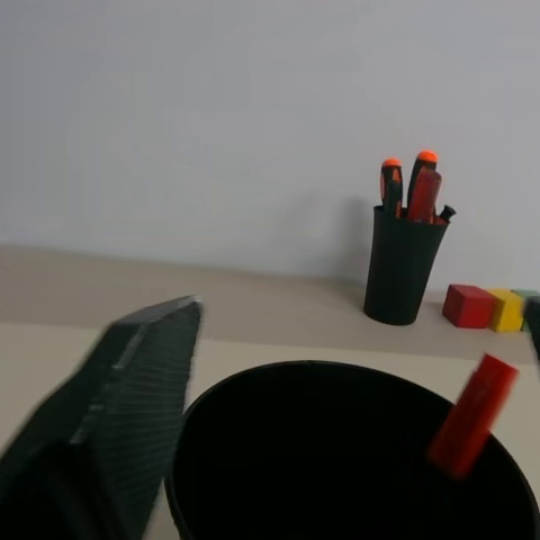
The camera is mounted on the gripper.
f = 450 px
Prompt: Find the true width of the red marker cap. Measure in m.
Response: 0.012 m.

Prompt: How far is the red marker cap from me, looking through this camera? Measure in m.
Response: 0.129 m.

